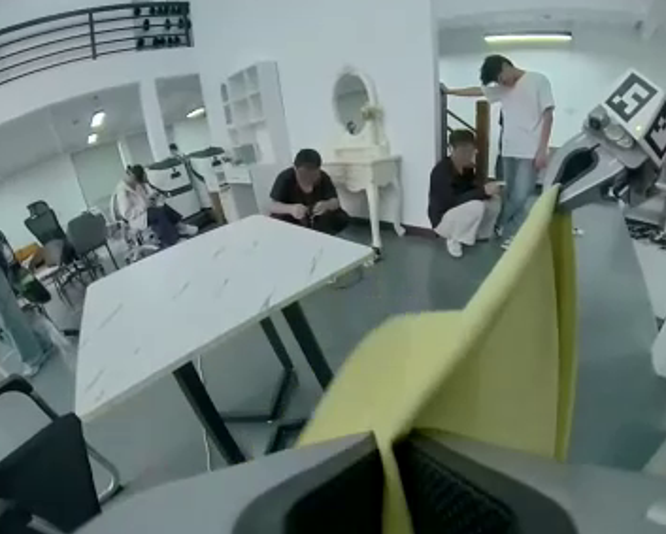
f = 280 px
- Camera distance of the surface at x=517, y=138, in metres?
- It's roughly 1.852 metres from the lens.
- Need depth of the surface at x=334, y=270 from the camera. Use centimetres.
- It's about 70.7 centimetres away.
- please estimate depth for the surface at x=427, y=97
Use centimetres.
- Maybe 232.4 centimetres.
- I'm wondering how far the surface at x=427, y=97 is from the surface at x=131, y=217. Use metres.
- They're about 3.879 metres apart.
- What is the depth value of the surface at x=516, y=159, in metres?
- The surface at x=516, y=159 sits about 1.949 metres away.
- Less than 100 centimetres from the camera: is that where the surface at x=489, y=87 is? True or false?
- False
